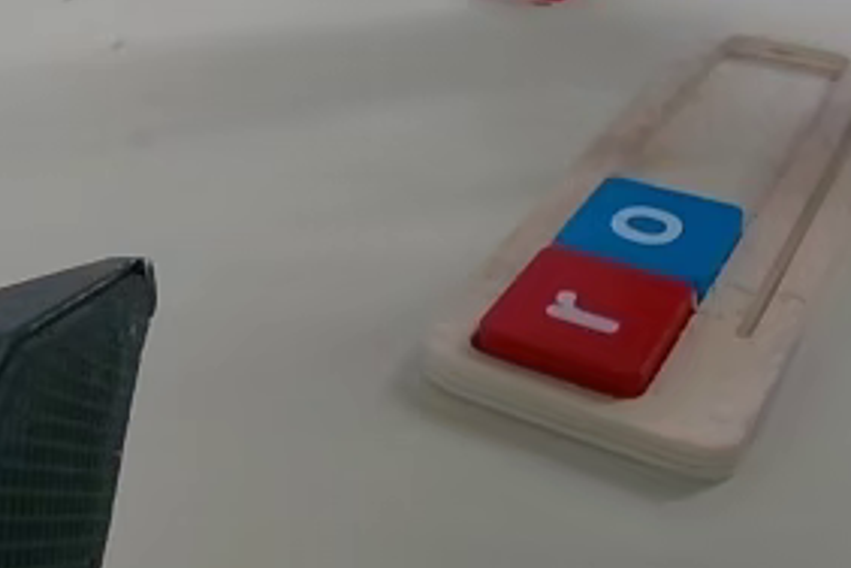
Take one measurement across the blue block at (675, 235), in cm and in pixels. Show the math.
True size ≈ 3.4 cm
Endpoints: (586, 202), (728, 256)
Size in pixels = √((728 - 586)² + (256 - 202)²) = 152 px
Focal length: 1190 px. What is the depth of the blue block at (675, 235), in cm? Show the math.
Depth = focal length × true size / size in pixels = 1190 × 3.4 / 152 = 26.6 cm
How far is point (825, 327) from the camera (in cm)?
25.2
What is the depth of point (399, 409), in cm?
23.1
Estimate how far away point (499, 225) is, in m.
0.287
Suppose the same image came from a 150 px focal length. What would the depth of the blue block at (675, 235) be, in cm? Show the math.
Depth = focal length × true size / size in pixels = 150 × 3.4 / 152 = 3.4 cm
